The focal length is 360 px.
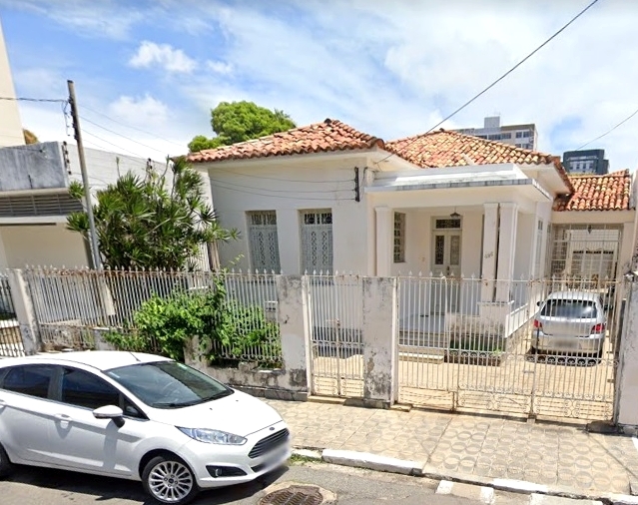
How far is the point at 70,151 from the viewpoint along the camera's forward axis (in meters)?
8.68

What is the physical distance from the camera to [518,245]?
1016 centimetres

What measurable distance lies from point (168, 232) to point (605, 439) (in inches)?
327

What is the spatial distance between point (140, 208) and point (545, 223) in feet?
40.4

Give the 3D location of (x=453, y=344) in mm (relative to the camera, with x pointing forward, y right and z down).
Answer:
(6430, 2396, 1642)

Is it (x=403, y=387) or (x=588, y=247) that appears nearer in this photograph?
(x=403, y=387)

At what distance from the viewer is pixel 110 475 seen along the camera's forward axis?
3.72 m

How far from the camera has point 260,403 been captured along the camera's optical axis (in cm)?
429

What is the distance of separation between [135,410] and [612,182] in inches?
724

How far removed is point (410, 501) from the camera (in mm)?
3664

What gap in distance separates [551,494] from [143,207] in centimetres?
815

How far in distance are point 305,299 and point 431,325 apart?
3642 millimetres

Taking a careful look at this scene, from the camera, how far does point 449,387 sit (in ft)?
19.6

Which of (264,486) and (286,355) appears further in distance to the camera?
(286,355)

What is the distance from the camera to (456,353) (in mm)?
6070

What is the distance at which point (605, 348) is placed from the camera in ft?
16.5

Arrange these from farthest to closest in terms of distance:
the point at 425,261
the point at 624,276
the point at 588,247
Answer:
the point at 588,247 → the point at 425,261 → the point at 624,276

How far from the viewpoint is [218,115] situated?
71.8 feet

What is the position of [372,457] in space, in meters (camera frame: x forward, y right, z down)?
(4.34, 0.65, 2.46)

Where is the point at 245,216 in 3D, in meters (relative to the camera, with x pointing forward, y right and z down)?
(9.66, -1.97, -0.97)

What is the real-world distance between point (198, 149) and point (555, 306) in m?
19.2

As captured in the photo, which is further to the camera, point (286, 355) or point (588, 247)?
point (588, 247)

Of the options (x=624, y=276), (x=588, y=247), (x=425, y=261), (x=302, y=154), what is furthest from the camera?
(x=588, y=247)
